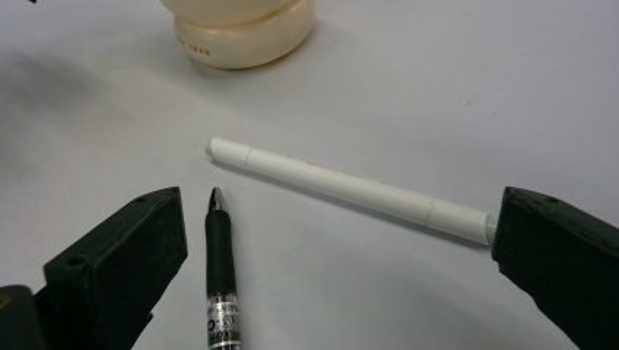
What's the distance to the black pen located at column 219, row 277 from the camera position in m? Round it. Format: JSON Answer: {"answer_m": 0.13}
What's the distance to the white pen located at column 351, row 188 from the camera position in m? Round it. Format: JSON Answer: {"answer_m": 0.15}
What's the distance to the surface at column 355, row 245 from the camera position in m? Round it. Format: JSON Answer: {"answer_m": 0.14}
